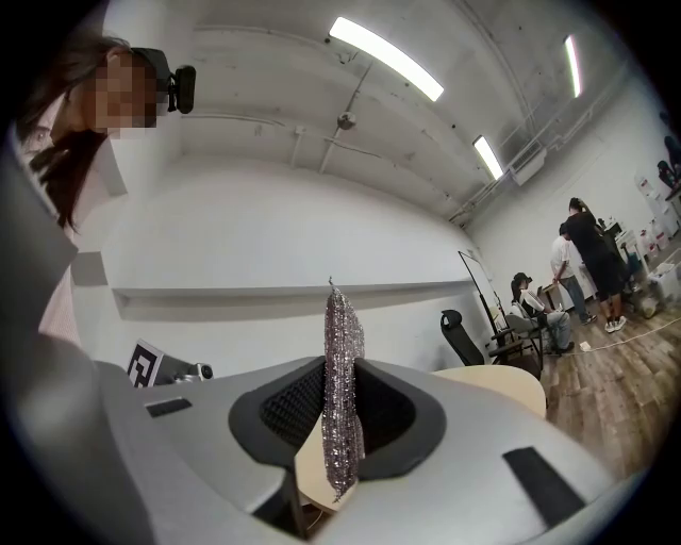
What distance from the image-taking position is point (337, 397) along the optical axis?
0.09m

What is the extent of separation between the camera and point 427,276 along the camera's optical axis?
173.1 centimetres

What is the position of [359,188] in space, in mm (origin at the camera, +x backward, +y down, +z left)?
(-2090, -1173, -238)

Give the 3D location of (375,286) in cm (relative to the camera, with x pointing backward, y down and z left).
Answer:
(-135.9, 12.4, -28.4)

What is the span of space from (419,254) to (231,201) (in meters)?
2.08

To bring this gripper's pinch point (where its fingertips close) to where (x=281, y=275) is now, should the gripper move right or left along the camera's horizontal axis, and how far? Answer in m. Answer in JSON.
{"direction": "left", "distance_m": 0.382}

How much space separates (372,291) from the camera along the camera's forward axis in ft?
4.69

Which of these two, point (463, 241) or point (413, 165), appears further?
point (463, 241)

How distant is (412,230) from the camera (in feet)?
7.03

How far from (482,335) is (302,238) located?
2.98 metres

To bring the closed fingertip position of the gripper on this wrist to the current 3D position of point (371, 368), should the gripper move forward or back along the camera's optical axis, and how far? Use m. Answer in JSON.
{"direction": "back", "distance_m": 0.019}

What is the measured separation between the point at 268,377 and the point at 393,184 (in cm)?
282.1

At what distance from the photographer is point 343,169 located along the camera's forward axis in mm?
1947

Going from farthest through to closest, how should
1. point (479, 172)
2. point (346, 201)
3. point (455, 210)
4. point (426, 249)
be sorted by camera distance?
point (455, 210)
point (479, 172)
point (426, 249)
point (346, 201)

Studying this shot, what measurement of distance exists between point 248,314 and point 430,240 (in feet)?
8.30

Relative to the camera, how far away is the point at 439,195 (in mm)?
2670

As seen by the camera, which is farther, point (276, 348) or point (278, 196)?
point (278, 196)

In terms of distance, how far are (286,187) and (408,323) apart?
181.1 centimetres

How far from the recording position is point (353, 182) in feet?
7.01

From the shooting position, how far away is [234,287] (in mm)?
823

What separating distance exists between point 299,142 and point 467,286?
342.6cm

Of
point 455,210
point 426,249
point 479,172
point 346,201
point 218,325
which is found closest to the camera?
point 218,325

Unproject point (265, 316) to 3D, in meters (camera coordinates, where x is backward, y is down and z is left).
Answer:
(-0.956, 0.285, 0.494)

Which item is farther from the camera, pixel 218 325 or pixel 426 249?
pixel 426 249

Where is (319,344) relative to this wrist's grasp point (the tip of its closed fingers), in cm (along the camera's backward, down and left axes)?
(-91.4, 43.2, 14.4)

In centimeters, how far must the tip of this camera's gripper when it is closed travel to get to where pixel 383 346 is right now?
130.1

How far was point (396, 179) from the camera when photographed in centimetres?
223.8
